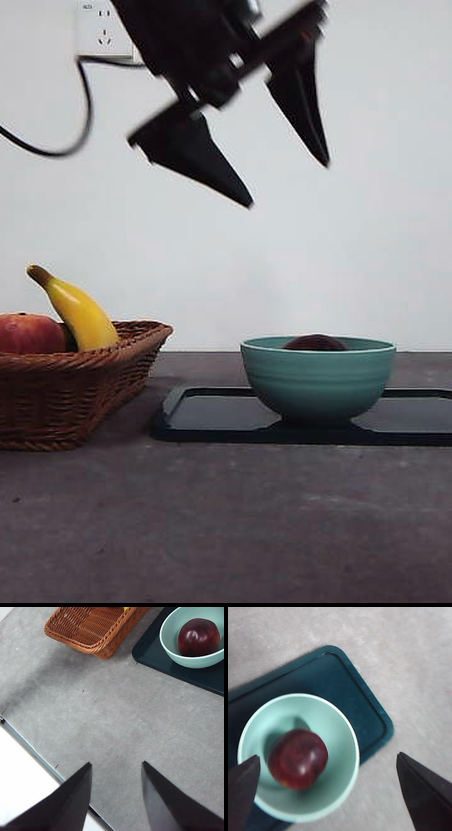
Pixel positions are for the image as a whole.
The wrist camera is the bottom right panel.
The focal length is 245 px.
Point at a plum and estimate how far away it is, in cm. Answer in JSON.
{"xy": [299, 759], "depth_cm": 24.3}
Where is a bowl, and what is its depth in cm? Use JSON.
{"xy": [349, 733], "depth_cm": 27.3}
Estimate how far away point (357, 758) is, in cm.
26.1
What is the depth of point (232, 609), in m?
0.335
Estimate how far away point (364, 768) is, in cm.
32.4
